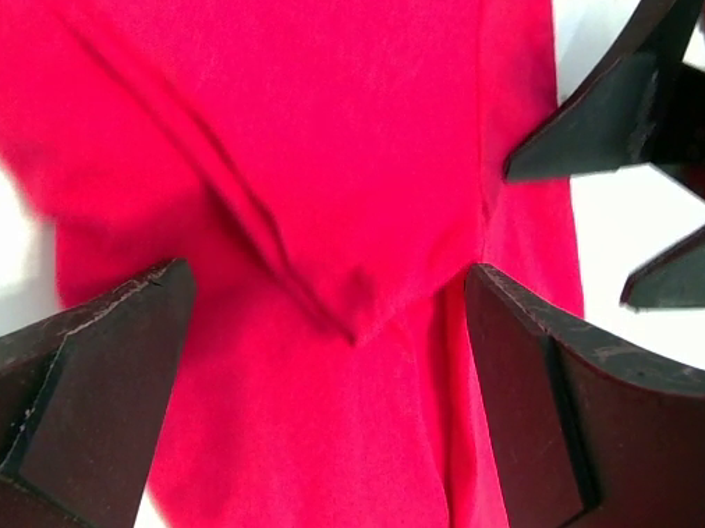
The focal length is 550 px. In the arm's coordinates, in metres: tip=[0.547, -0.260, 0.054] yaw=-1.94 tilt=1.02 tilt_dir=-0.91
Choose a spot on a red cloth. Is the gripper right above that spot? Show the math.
Red cloth: at (273, 81)
Where the gripper would land: (293, 267)
Error right in the image ≈ -0.006 m
Error up in the image ≈ 0.052 m
Image right, in the arm's axes = (cos(yaw), sin(yaw)) = (cos(-1.94), sin(-1.94)) = (-0.361, -0.933)
Image up, in the arm's axes = (-sin(yaw), cos(yaw)) = (0.933, -0.361)
Move = error right × image right + error up × image up = -0.006 × (-0.361, -0.933) + 0.052 × (0.933, -0.361) = (0.051, -0.013) m
Target = tip + move = (0.547, -0.260) + (0.051, -0.013) = (0.598, -0.273) m
Length of the move = √(0.051² + (-0.013)²) = 0.053 m
Lined up (within 0.02 m)? 0.053 ≥ 0.02, so no
